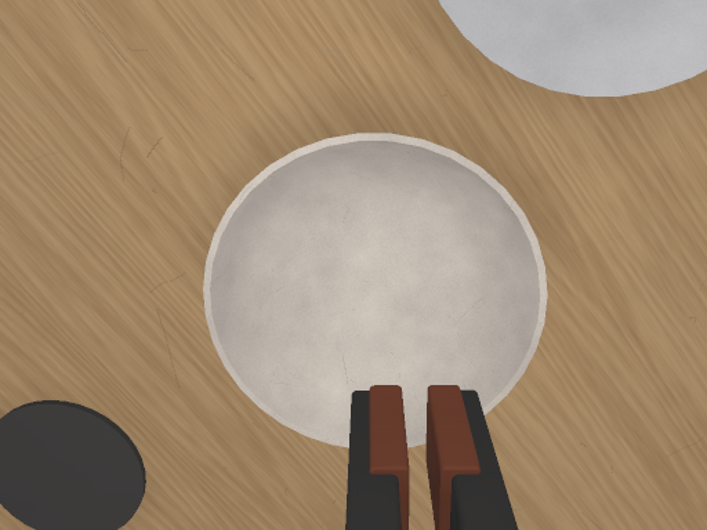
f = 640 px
Camera distance of the coaster located at x=68, y=468?
[A] 36.4cm [B] 17.6cm [C] 75.2cm
A

Distance from camera to the spot at x=200, y=261: does it exceed 60cm?
[A] Yes [B] No
B

Need to know the nearer one: the spot at x=220, y=438 or the spot at x=692, y=102.
[A] the spot at x=220, y=438 [B] the spot at x=692, y=102
B

How far does the bowl located at x=373, y=282 lie from the point of view of this shot?
[A] 31.5cm [B] 52.2cm
A

How far from the camera would you say the spot at x=152, y=356 is?
[A] 15.9cm [B] 34.1cm [C] 7.4cm
B

What's the camera depth reading for the spot at x=631, y=340?
[A] 55.5cm [B] 32.3cm [C] 18.8cm [D] 11.0cm
B

